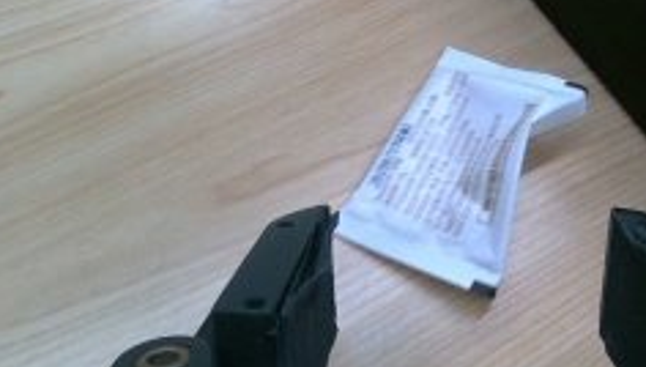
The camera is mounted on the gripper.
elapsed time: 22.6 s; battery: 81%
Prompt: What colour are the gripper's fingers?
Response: Black

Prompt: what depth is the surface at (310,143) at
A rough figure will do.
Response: About 0.17 m.

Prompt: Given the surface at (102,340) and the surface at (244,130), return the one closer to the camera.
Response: The surface at (102,340).

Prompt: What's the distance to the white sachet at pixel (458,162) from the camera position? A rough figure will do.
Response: About 0.16 m.

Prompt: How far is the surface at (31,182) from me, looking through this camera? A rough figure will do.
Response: About 0.16 m.

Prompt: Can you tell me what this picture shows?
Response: A white packet with printed text lies on a light wood-grain surface, with dark gripper fingers in the foreground.

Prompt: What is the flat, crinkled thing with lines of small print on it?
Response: It is a small sealed packet, like a sachet.

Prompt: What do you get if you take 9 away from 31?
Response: Taking 9 away from 31 leaves 22.

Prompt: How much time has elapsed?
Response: The elapsed time is 22.6 seconds.

